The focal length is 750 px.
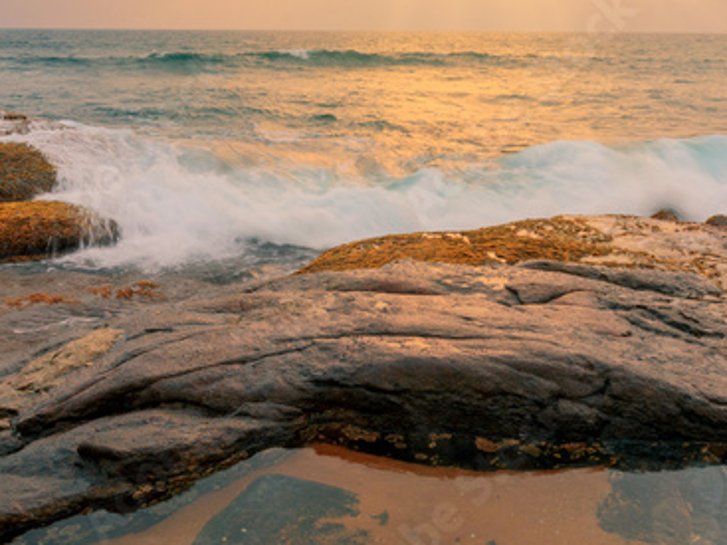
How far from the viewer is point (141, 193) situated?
1530cm

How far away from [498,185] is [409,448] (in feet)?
47.3

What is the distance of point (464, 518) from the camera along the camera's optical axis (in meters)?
5.04

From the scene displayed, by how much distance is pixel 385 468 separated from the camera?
5.49 meters

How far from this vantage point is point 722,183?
21.0 metres

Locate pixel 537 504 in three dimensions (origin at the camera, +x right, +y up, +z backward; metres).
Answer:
(1.07, -1.43, -5.21)

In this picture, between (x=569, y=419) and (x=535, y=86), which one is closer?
(x=569, y=419)

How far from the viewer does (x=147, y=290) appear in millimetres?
11278

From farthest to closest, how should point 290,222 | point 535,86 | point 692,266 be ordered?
point 535,86 → point 290,222 → point 692,266

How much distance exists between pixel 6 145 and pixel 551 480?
49.1 ft

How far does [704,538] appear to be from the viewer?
4956 millimetres

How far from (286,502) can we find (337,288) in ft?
8.39

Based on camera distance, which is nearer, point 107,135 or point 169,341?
point 169,341

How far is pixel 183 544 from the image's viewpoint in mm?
4692

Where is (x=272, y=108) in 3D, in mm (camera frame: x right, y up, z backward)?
(-4357, 7745, -33662)

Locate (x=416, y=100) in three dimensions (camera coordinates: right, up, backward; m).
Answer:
(2.56, 9.09, -38.18)

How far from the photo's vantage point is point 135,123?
2868 centimetres

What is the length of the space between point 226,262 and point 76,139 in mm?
7406

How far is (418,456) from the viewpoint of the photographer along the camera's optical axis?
5.61m

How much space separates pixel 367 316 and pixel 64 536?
282 centimetres

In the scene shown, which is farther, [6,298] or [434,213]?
[434,213]

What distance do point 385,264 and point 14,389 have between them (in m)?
4.31

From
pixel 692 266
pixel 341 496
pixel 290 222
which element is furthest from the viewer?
pixel 290 222
